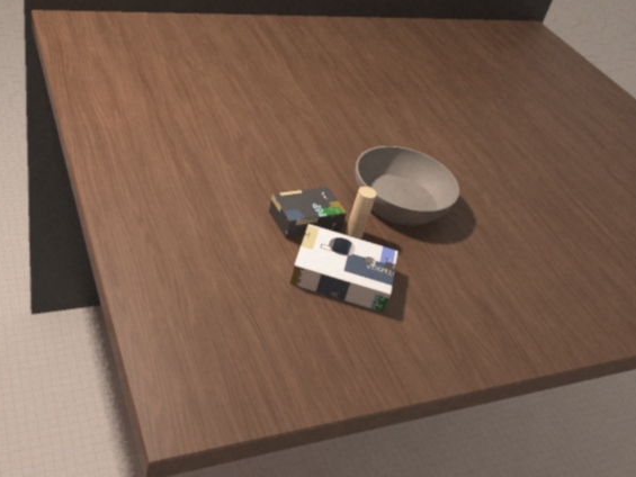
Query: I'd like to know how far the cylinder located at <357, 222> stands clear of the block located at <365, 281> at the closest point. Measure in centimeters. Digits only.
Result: 3.5
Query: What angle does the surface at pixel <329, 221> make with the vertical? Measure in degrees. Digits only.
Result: 1
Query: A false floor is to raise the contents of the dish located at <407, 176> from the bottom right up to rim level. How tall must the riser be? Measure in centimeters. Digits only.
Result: 3.8
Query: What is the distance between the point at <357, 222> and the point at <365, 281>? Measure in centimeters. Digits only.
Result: 10.9
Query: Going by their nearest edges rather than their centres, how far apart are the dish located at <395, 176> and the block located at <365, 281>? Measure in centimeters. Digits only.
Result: 7.4
